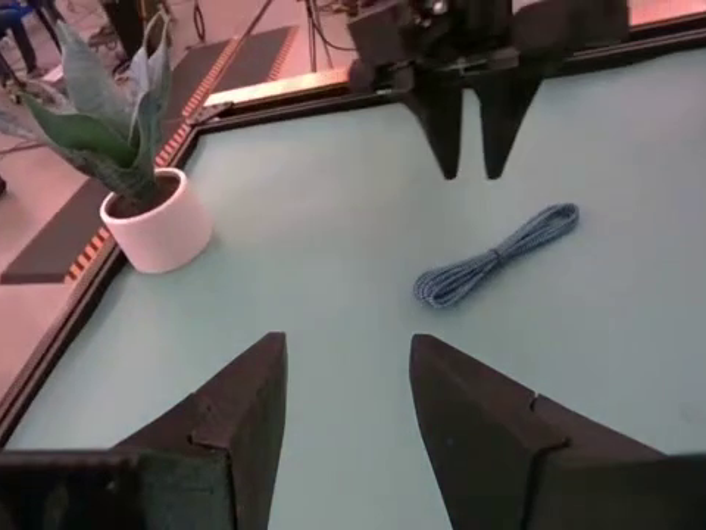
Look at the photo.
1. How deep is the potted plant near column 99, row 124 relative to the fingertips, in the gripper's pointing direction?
Around 13.2 in.
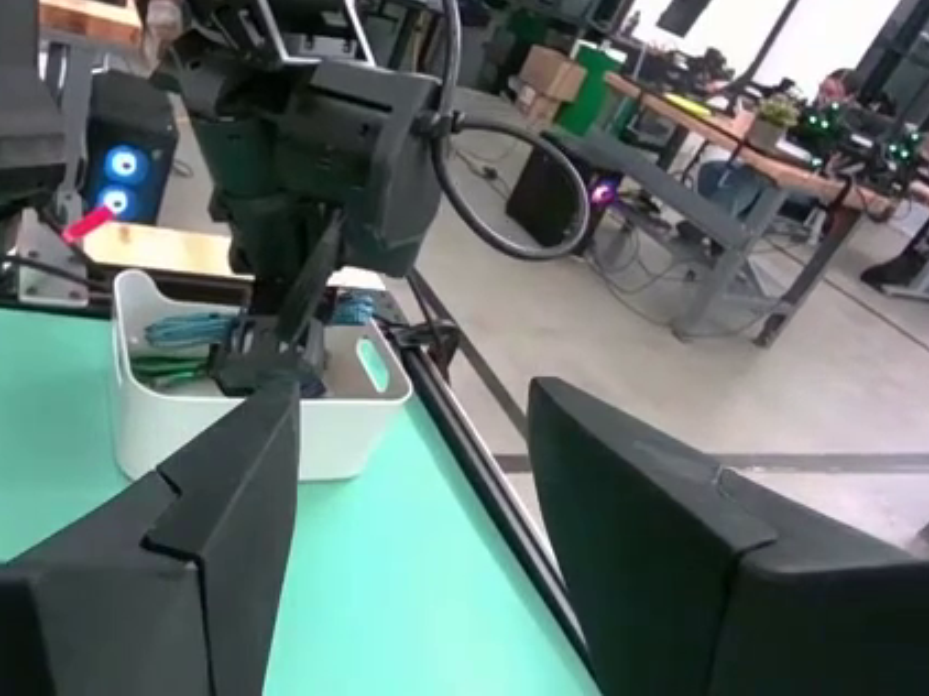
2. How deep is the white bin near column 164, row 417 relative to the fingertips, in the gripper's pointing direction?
Around 10.6 in.
